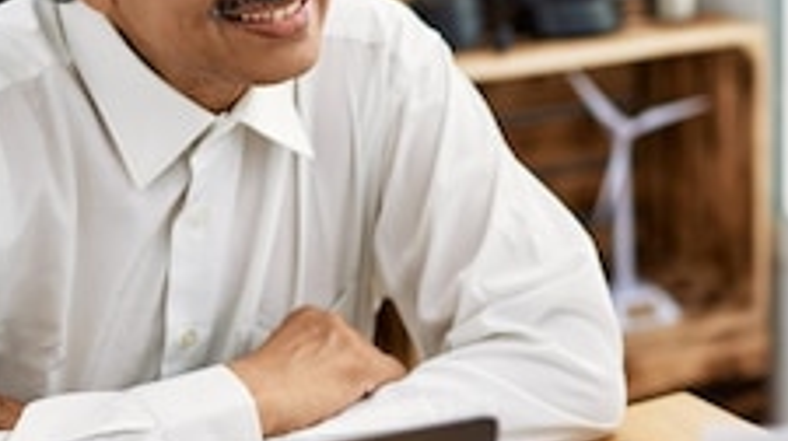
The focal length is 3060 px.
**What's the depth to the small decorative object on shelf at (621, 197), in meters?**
About 3.224 m

